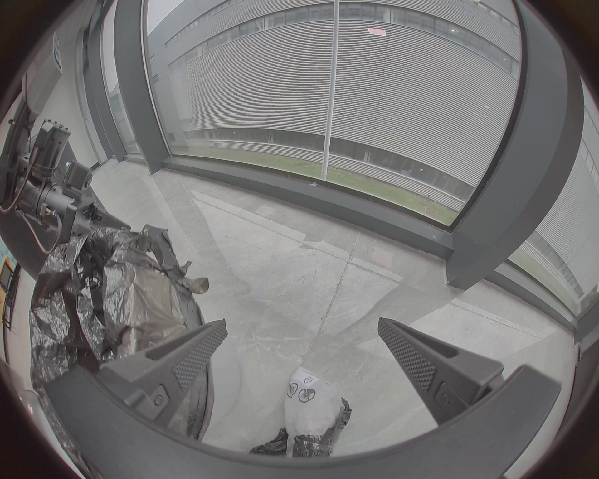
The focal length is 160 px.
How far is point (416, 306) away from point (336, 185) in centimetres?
37.8

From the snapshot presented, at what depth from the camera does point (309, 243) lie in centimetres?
39.0

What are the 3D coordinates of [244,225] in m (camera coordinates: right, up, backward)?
(-0.146, 0.042, -0.431)

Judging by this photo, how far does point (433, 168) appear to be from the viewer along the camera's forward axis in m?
0.301

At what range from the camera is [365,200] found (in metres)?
0.431

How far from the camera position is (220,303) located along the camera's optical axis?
0.961ft

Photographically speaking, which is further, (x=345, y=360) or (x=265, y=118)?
(x=265, y=118)

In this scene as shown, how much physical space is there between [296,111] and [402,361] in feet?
1.717

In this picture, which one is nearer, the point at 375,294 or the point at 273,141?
the point at 375,294

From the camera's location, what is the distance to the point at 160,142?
2.261 ft

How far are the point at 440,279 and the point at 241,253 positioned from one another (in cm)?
49.0

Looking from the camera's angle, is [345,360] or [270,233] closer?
[345,360]

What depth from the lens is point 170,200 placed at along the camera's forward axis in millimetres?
533

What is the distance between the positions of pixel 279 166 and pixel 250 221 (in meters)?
0.225

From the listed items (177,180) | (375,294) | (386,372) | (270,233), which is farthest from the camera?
(177,180)

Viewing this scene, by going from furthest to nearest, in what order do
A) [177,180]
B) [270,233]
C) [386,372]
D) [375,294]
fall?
[177,180], [270,233], [375,294], [386,372]

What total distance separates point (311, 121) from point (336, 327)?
0.490 metres

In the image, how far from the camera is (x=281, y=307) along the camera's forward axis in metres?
0.292

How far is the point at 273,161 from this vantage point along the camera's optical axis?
1.708ft

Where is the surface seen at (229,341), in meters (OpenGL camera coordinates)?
(-0.123, -0.177, -0.249)

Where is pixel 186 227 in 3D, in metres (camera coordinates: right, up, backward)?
(-0.337, 0.040, -0.430)

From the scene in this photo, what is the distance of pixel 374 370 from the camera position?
21.4 centimetres

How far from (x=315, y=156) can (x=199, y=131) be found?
1.855ft
